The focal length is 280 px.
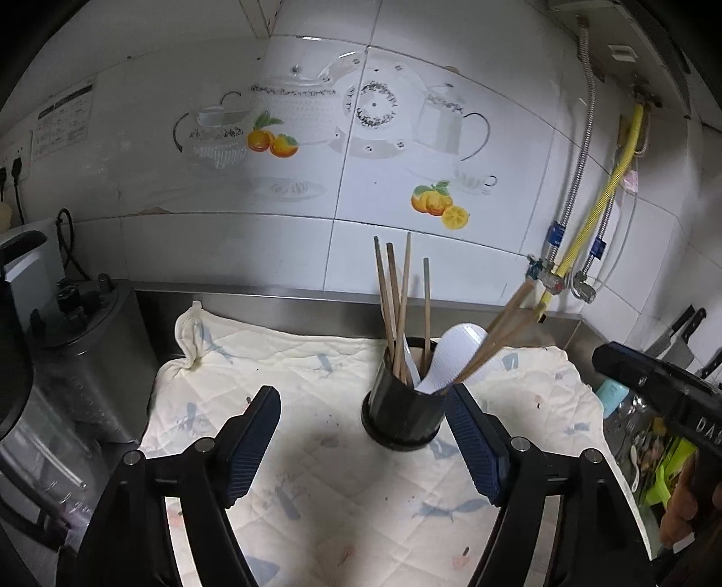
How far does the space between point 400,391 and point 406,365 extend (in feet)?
0.17

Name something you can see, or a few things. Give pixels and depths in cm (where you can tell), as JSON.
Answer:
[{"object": "black utensil holder", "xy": [403, 413], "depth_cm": 29.6}, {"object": "white spoon", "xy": [454, 357], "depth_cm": 28.5}, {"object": "steel appliance", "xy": [77, 361]}, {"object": "cream quilted cloth", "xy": [316, 474], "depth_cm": 27.8}]

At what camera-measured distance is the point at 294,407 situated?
354 millimetres

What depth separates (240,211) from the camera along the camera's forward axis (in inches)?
12.68

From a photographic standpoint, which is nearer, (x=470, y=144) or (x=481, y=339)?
(x=481, y=339)

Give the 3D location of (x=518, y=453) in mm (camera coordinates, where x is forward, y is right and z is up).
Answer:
(68, 49, -43)

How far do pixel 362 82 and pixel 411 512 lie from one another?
20.22 inches

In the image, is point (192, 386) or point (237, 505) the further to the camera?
point (192, 386)

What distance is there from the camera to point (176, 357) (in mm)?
377

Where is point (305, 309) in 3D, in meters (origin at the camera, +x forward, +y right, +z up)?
(0.392, -0.079, 0.005)

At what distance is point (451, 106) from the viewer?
285 millimetres

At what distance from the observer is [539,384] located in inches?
18.62

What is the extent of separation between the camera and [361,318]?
1.372 feet

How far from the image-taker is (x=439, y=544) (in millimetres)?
218

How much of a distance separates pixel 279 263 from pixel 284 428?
223 mm

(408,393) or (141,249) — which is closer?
(408,393)

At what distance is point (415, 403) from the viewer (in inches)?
11.13

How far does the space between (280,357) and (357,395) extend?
13.0 centimetres
